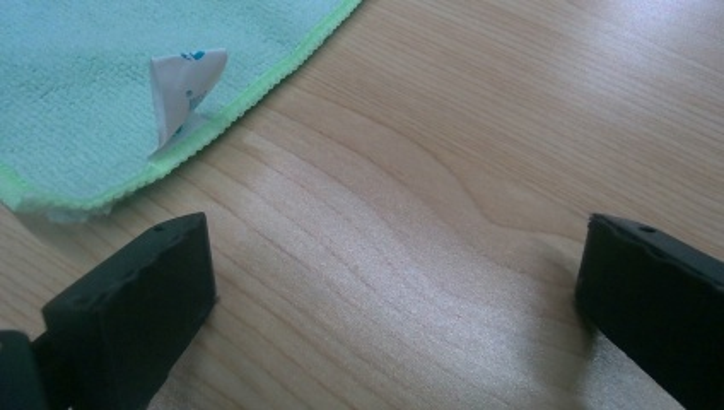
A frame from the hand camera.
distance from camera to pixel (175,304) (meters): 0.069
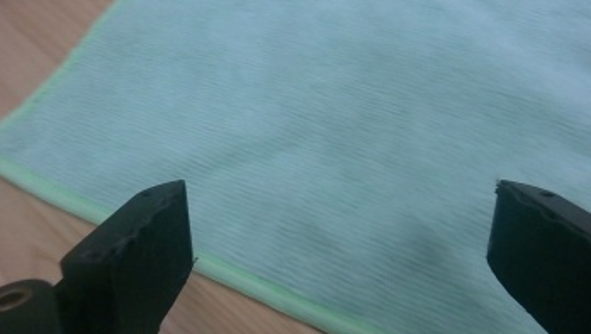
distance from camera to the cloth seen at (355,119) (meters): 0.156
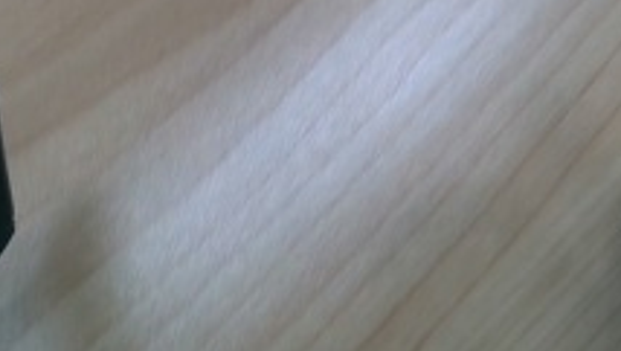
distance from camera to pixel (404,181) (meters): 0.114
